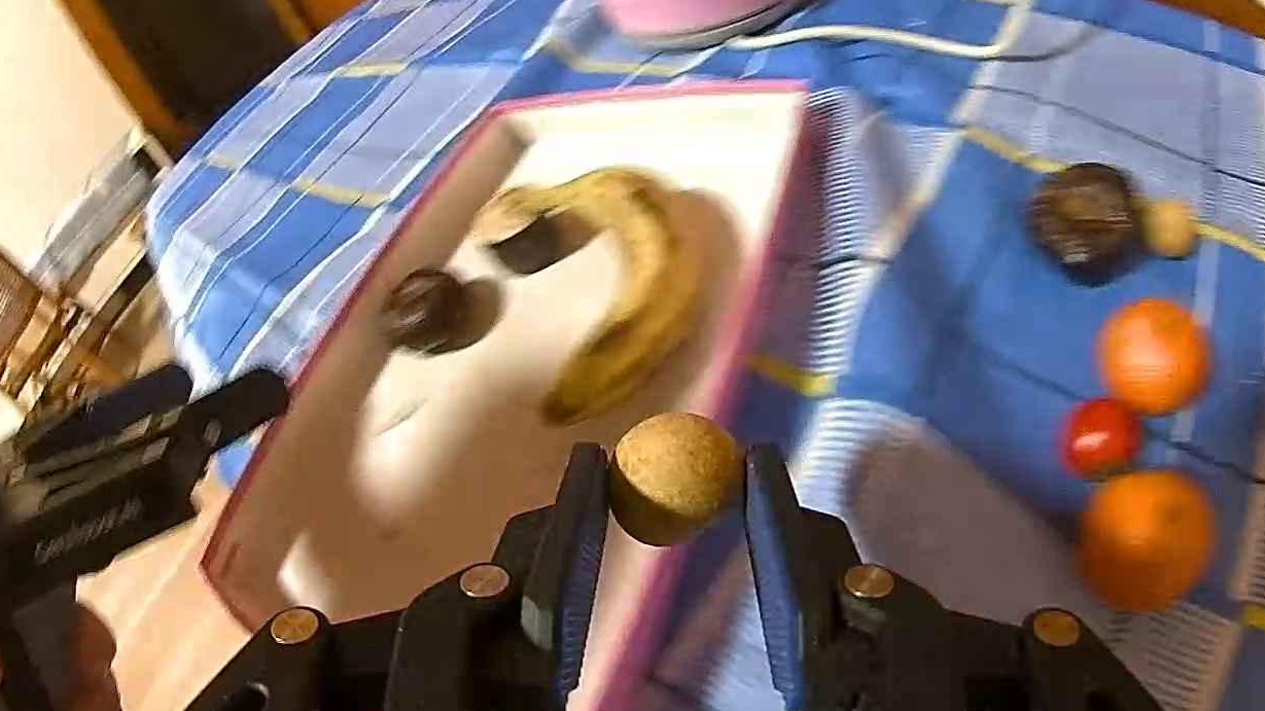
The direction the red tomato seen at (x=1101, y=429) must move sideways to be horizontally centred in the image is left.
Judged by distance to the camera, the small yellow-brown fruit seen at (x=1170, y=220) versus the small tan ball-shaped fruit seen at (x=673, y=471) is farther.
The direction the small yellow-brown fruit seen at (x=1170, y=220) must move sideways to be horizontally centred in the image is left.
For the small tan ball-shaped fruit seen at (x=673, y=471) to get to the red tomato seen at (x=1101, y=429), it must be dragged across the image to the right.
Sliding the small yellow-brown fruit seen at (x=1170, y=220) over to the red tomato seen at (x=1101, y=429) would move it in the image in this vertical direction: down.
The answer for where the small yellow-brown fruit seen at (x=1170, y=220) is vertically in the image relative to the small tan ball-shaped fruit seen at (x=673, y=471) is up.
